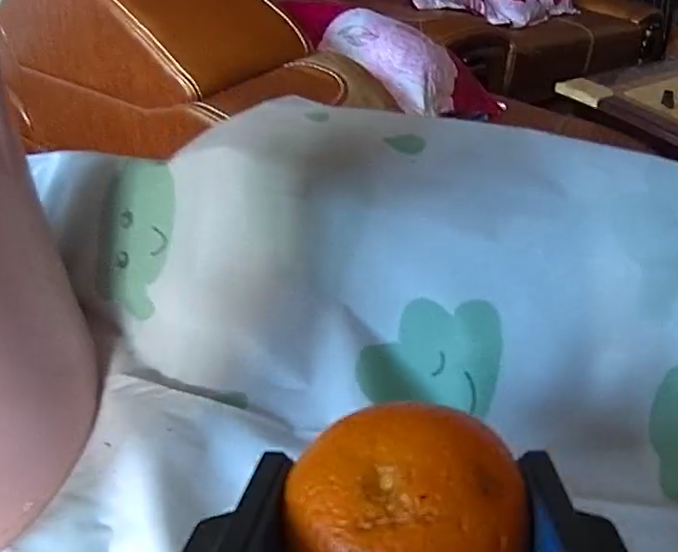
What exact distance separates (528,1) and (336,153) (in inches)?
102.46

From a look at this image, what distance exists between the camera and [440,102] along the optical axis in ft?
3.829

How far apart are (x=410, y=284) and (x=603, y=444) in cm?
7.9

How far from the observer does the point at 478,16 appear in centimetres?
206.6

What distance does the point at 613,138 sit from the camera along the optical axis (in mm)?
1310

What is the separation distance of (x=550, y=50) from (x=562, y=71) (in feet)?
0.562

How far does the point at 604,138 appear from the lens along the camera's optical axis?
4.253 feet

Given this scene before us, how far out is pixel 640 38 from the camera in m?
2.761

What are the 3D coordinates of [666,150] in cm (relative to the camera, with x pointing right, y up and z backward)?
(81.1, 33.2, -127.8)

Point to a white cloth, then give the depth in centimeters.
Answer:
(612,259), 16.9 centimeters

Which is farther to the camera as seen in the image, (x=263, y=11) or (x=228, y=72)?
(x=263, y=11)

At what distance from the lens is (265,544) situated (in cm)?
8.9

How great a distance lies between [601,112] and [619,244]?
140.5 cm

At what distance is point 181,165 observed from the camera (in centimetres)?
19.3

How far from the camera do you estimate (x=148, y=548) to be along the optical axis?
0.439 ft

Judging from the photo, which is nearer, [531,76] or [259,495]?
[259,495]

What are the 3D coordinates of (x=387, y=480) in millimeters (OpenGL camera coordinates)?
(8, -34, -93)

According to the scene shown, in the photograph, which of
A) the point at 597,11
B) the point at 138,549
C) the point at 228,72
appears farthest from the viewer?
the point at 597,11
